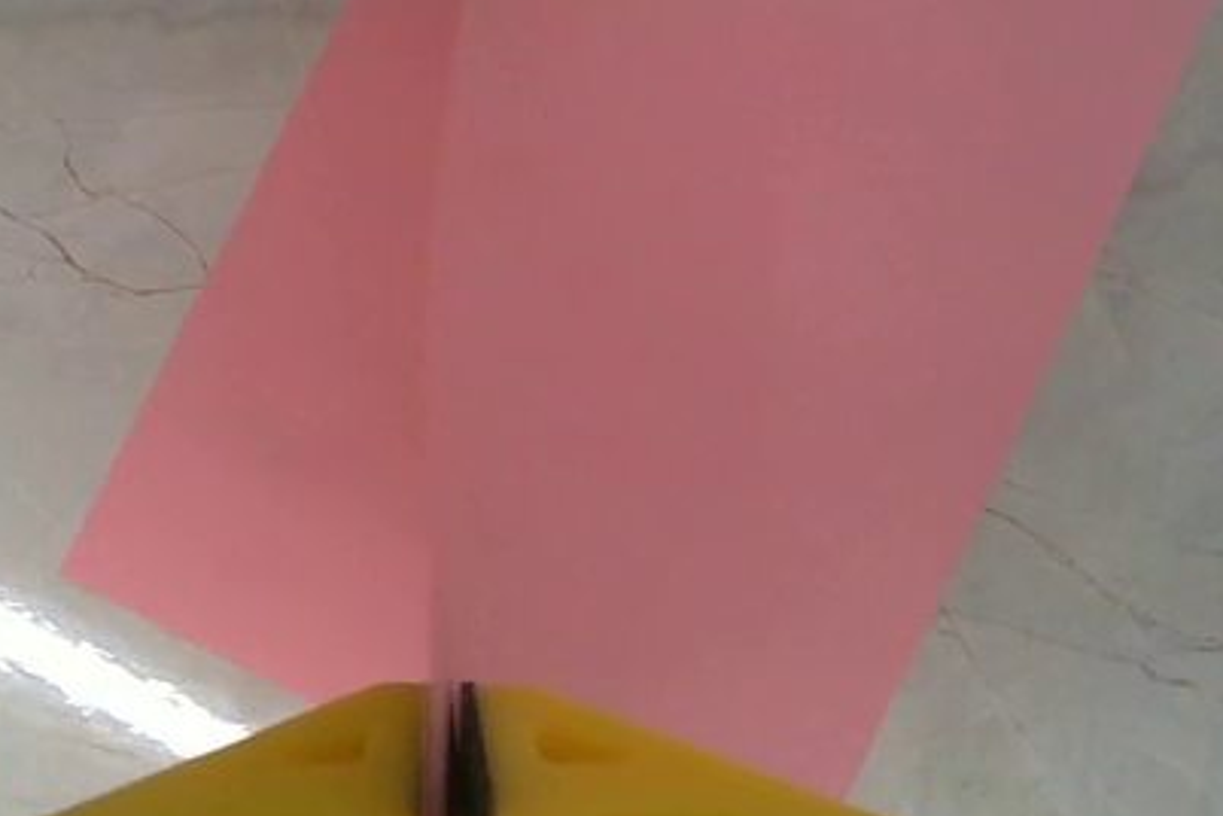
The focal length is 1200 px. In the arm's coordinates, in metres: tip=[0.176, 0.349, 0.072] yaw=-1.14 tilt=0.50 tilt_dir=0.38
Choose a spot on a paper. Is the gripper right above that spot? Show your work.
Paper: at (257, 516)
Going straight down, the gripper lands at: (440, 583)
Gap right in the picture: about -0.024 m
Gap up in the picture: about 0.009 m
Picture right, in the arm's axes = (cos(yaw), sin(yaw)) = (cos(-1.14), sin(-1.14)) = (0.418, -0.909)
Picture up, in the arm's axes = (-sin(yaw), cos(yaw)) = (0.909, 0.418)
Move = gap right * picture right + gap up * picture up = -0.024 * (0.418, -0.909) + 0.009 * (0.909, 0.418) = (-0.002, 0.026) m
Goal = tip + move = (0.176, 0.349) + (-0.002, 0.026) = (0.174, 0.375) m
Length of the move = sqrt((-0.002)^2 + 0.026^2) = 0.026 m
Lined up (within 0.02 m)? 0.026 >= 0.02, so no
